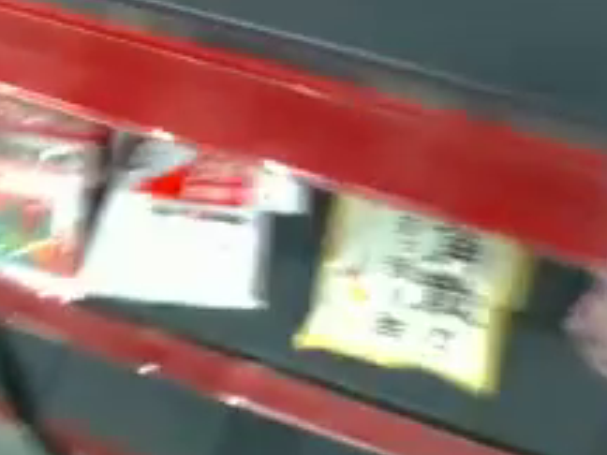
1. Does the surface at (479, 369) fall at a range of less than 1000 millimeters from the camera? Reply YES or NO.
YES
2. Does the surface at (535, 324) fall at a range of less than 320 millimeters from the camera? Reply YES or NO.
NO
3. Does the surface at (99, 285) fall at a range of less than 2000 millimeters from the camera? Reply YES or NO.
YES
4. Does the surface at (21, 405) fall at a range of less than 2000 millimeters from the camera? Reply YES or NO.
YES
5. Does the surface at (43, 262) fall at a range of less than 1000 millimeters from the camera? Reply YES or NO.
YES
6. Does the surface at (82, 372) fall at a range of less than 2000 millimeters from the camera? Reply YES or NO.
YES
